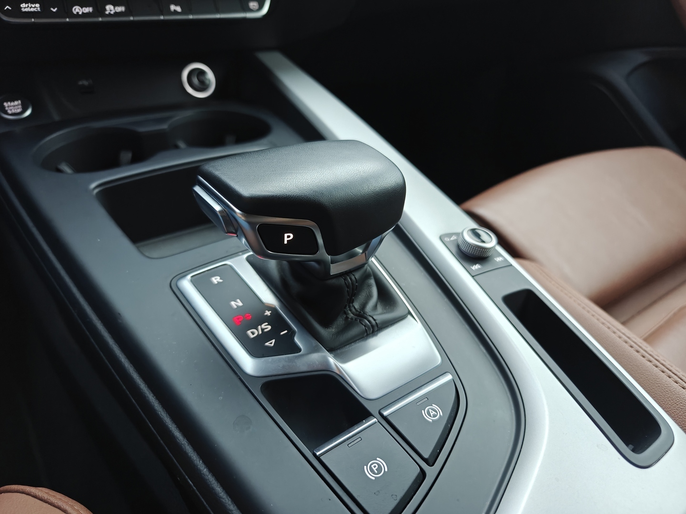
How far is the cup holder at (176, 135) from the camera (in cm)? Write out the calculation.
Endpoints: (42, 157), (269, 126)
Actual size ≈ 19.8 cm
Size in the image = sqrt((269 - 42)^2 + (157 - 126)^2) = 229 px
Focal length ≈ 460 px
Distance = focal length * actual size / size in the image = 460 * 19.8 / 229 = 39.8 cm
